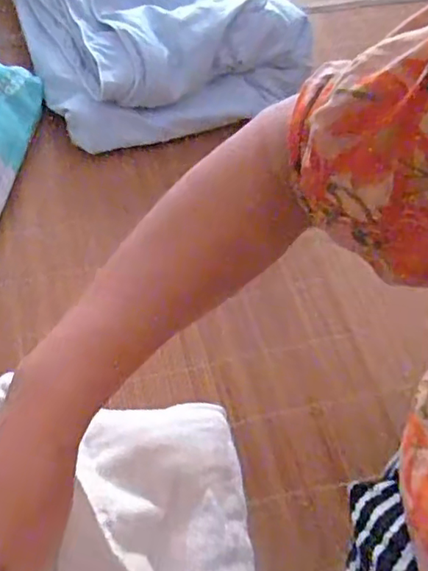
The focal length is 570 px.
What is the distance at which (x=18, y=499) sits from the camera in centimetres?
51.4

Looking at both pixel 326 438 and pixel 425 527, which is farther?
pixel 326 438

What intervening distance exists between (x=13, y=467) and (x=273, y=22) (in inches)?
22.32

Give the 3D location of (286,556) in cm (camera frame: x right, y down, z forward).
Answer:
(5.3, 21.0, 52.3)

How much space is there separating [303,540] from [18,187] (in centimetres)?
43.9

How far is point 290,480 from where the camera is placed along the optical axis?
0.555 metres

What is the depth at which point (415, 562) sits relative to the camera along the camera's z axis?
0.409m

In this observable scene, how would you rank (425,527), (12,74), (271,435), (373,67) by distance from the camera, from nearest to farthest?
(373,67) → (425,527) → (271,435) → (12,74)

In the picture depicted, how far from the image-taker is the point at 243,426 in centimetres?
56.7

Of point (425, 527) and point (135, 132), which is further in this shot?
point (135, 132)

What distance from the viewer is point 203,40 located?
652 millimetres

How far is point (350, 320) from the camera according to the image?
606 millimetres

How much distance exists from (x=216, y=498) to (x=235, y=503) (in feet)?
0.055

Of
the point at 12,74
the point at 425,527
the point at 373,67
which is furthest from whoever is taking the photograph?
the point at 12,74

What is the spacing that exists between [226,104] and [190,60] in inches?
3.09

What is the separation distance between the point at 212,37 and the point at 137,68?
0.331ft

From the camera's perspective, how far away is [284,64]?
714mm

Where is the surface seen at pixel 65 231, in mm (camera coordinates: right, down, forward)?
(-169, -62, 628)

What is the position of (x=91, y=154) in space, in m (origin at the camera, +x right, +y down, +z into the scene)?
(-0.148, -0.158, 0.654)

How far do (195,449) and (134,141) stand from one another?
0.367 m

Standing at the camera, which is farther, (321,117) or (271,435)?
(271,435)

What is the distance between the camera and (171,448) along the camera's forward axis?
45.8cm

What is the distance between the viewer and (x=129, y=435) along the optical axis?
0.451 meters
